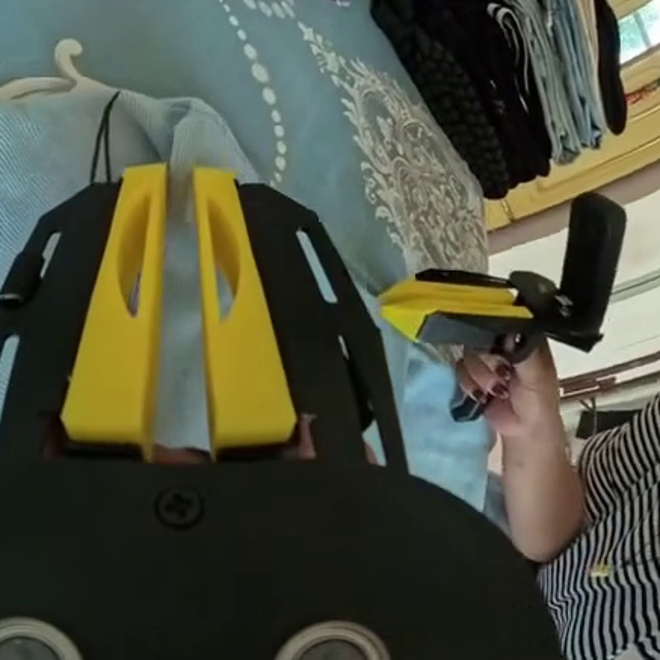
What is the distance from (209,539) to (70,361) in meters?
0.039

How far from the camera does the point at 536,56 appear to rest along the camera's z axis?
0.569m

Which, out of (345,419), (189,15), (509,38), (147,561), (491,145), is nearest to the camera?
(147,561)

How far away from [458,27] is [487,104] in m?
0.135

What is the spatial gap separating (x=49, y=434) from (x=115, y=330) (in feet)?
0.076

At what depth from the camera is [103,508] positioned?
51 millimetres

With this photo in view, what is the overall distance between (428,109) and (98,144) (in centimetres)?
61.3

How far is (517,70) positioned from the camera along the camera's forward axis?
0.586 metres

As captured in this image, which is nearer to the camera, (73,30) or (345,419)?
(345,419)

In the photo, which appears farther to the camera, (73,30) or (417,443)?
(417,443)

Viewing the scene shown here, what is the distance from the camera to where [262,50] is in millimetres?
293

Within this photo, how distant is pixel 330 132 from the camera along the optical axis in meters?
0.352

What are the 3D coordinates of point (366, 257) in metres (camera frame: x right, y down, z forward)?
(0.031, -0.059, 0.363)

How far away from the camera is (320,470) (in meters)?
0.064

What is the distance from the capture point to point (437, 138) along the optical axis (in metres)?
0.627

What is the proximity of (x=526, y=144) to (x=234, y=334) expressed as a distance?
0.783 m

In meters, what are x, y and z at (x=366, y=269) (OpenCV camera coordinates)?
(0.031, -0.048, 0.359)

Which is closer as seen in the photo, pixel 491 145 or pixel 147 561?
pixel 147 561

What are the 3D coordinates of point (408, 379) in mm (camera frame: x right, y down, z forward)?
(68, 44, 380)

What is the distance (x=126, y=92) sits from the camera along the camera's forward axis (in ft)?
0.555

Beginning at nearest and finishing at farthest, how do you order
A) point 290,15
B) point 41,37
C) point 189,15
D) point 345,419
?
point 345,419, point 41,37, point 189,15, point 290,15

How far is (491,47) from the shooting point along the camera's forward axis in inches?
21.83

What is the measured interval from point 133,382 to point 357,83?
45.7cm
